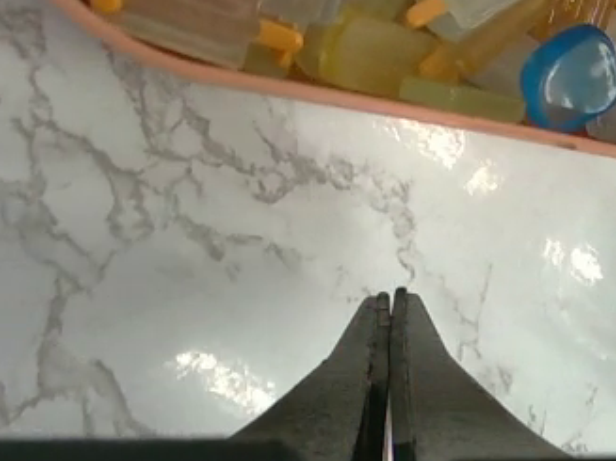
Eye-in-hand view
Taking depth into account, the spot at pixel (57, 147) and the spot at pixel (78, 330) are 38 mm apart.
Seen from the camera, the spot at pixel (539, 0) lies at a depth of 151 mm.
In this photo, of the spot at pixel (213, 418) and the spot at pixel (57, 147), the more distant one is the spot at pixel (213, 418).
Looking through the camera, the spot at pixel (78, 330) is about 158 mm away.
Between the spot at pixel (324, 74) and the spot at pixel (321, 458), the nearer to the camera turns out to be the spot at pixel (321, 458).
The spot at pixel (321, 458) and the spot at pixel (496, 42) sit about 108 mm from each other.
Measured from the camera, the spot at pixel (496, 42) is 153 mm away.
